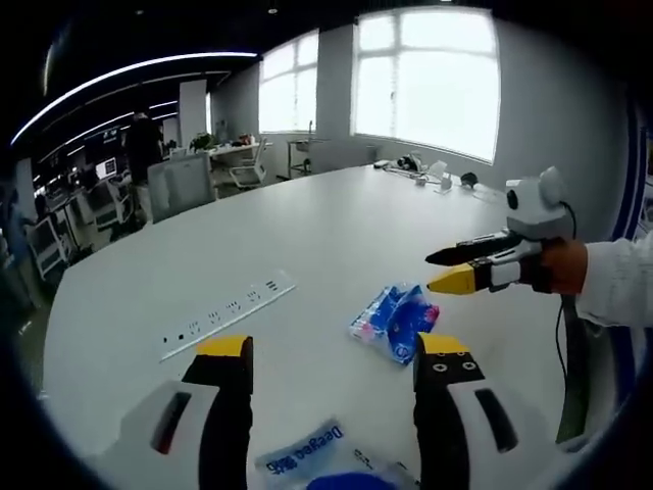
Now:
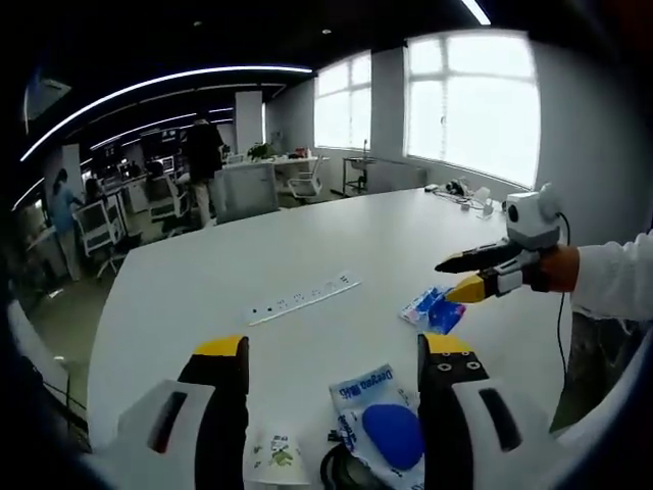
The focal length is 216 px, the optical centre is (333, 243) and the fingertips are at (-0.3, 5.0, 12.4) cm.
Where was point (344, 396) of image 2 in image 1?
[274, 471]
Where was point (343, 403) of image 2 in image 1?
[275, 479]
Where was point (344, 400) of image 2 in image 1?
[275, 476]
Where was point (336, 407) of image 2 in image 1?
[267, 484]
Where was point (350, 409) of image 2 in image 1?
[287, 485]
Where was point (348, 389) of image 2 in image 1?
[278, 462]
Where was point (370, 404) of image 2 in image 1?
[315, 477]
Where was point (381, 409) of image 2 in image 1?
[331, 480]
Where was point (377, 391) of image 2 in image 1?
[321, 458]
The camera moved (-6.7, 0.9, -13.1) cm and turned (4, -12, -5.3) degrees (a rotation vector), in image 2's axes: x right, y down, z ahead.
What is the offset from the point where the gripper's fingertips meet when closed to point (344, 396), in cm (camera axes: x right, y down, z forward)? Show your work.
Same point in image 1: (274, 471)
Lens distortion: too large to triangulate
Estimated depth ≈ 23.1 cm
Right of the camera ≈ 1.4 cm
Down from the camera ≈ 20.2 cm
From the fingertips = (right, down, depth) - fingertips = (1.4, 20.2, 23.1) - (-0.3, 5.0, 12.4) = (1.7, 15.2, 10.7) cm
Between the fingers? no
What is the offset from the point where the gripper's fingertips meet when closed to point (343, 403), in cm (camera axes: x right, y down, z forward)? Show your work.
Same point in image 1: (275, 479)
Lens distortion: too large to triangulate
Estimated depth ≈ 22.3 cm
Right of the camera ≈ 1.3 cm
Down from the camera ≈ 20.9 cm
From the fingertips = (right, down, depth) - fingertips = (1.3, 20.9, 22.3) - (-0.3, 5.0, 12.4) = (1.6, 15.9, 9.9) cm
Between the fingers? no
